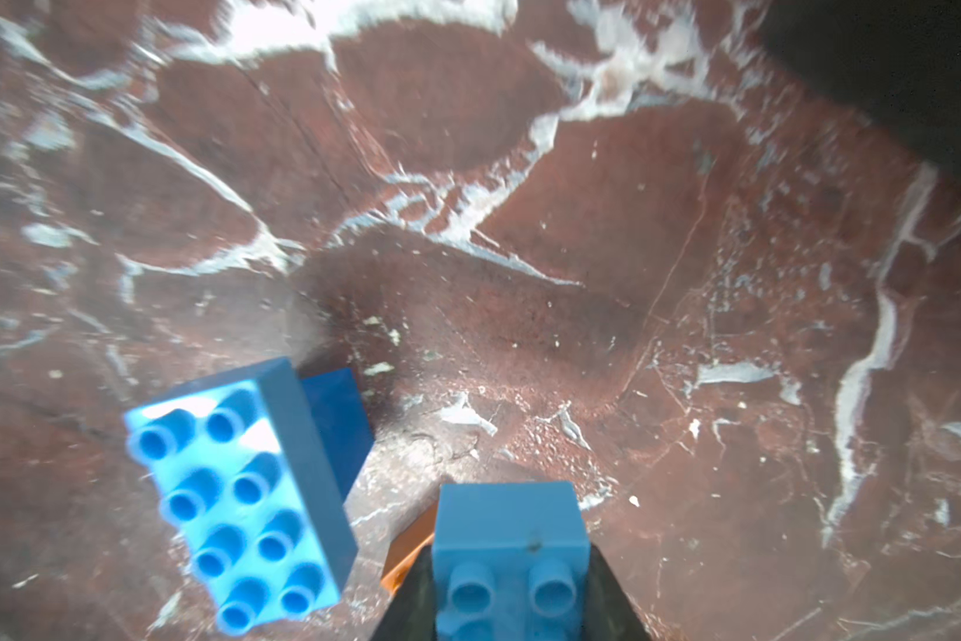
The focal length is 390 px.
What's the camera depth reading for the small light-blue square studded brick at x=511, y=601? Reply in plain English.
The depth is 8 centimetres.
